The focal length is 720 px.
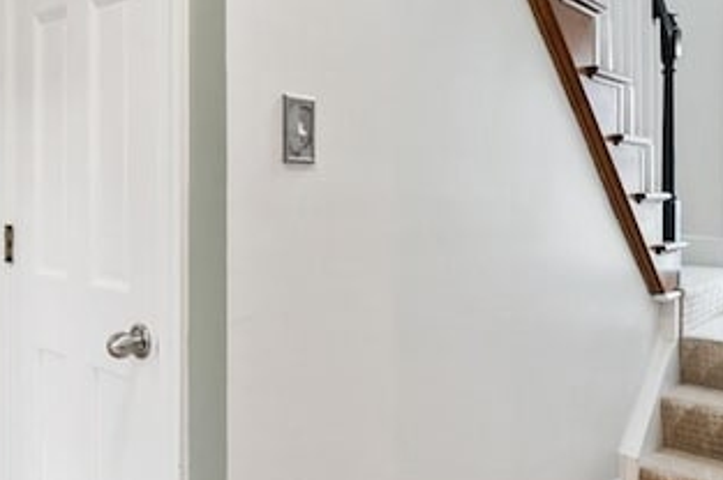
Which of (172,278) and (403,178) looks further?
(403,178)

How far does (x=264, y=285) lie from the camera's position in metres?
1.23

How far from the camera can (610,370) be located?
8.16ft

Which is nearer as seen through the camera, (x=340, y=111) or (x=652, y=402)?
(x=340, y=111)

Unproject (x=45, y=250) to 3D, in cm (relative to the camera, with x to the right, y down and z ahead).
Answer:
(-69, 2, 155)

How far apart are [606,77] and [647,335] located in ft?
3.59

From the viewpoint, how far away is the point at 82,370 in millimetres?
1459

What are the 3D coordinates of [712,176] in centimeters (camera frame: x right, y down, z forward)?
(200, -37, 412)

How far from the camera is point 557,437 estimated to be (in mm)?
2165

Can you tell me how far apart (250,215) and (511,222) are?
889mm

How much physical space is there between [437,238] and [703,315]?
7.48ft

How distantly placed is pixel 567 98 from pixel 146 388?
1456 mm

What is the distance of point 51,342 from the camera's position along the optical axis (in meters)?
1.54

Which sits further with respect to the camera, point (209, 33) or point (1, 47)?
point (1, 47)

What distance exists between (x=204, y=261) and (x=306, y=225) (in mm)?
212

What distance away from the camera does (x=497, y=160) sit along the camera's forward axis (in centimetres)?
180

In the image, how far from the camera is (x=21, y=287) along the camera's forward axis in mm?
1634

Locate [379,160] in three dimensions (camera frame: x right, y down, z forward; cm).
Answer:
(4, -16, 144)

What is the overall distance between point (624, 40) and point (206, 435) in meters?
2.09

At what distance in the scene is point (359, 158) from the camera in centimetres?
139

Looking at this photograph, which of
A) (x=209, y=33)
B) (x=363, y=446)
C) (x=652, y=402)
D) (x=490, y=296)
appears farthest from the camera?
(x=652, y=402)

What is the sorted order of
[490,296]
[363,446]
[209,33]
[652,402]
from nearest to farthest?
[209,33]
[363,446]
[490,296]
[652,402]

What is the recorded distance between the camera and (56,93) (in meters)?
1.48
